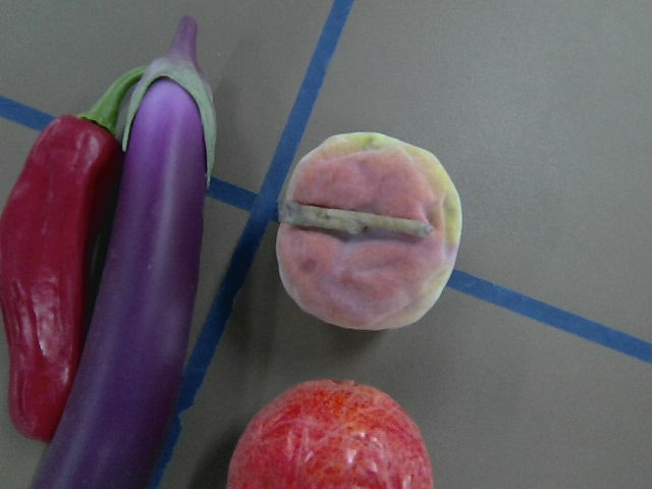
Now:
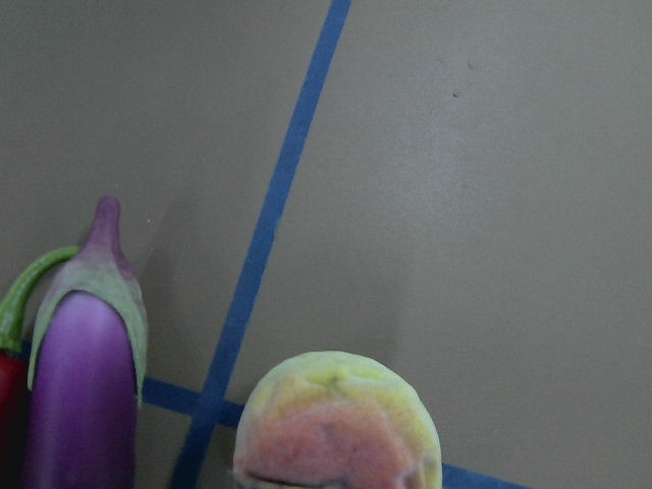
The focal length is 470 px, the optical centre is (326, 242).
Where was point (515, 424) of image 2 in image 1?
[542, 247]
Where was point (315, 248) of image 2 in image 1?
[361, 84]
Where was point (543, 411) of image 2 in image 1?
[570, 239]
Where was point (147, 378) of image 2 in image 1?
[214, 178]
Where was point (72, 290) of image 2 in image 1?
[159, 77]
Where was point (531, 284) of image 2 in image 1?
[564, 128]
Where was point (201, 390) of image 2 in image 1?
[258, 192]
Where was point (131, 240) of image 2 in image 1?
[205, 69]
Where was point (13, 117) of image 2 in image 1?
out of view
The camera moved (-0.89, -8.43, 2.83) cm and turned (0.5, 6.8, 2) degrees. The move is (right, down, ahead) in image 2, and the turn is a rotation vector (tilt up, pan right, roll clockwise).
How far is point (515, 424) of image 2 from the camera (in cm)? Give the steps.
In image 1: (542, 247)
Lens distortion: small
Without the rotation = (542, 247) rotated by (-0.5, -6.8, -2) degrees = (478, 245)
Parallax in y = 245 − 424 = -179 px
Pixels from centre = 245 − 242 = 3 px
Depth = (focal length × move down − pixels from centre × move ahead) / parallax = (470 × (-8.43) − 3 × 2.83) / (-179) = (-3962.1 − 8.49) / (-179) = -3970.59 / (-179) = 22.2 cm
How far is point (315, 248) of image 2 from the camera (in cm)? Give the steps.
In image 1: (361, 84)
Lens distortion: small
Without the rotation = (361, 84) rotated by (-0.5, -6.8, -2) degrees = (300, 89)
Parallax in y = 89 − 248 = -159 px
Pixels from centre = 89 − 242 = -153 px
Depth = (focal length × move down − pixels from centre × move ahead) / parallax = (470 × (-8.43) − (-153) × 2.83) / (-159) = (-3962.1 − (-432.99)) / (-159) = -3529.11 / (-159) = 22.2 cm
